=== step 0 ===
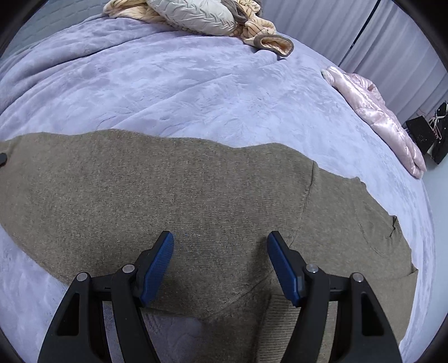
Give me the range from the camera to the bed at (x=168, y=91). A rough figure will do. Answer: 186 millimeters.
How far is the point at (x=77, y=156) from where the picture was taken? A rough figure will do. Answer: 111 millimeters.
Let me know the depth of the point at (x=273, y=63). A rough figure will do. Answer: 331 millimeters.
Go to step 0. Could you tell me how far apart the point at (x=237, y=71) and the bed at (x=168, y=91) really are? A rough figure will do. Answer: 137 millimeters.
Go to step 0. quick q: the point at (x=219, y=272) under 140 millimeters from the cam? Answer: Yep.
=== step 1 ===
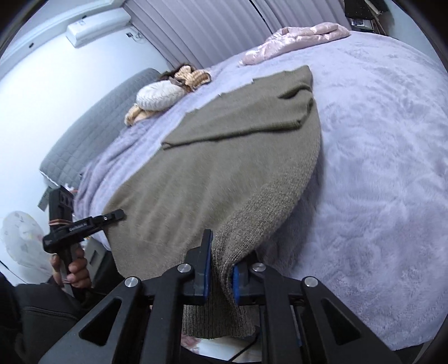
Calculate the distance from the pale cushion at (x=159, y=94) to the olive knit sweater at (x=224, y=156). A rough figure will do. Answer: 929 millimeters.
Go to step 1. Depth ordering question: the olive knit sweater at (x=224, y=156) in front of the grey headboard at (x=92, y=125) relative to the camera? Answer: Yep.
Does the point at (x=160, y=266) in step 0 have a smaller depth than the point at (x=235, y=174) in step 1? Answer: Yep.
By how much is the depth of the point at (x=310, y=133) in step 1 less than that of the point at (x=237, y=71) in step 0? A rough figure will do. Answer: 79 millimeters.
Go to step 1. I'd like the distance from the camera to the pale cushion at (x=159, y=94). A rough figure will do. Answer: 890 millimeters.
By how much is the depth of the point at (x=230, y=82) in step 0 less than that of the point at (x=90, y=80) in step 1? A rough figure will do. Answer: 889 millimeters.
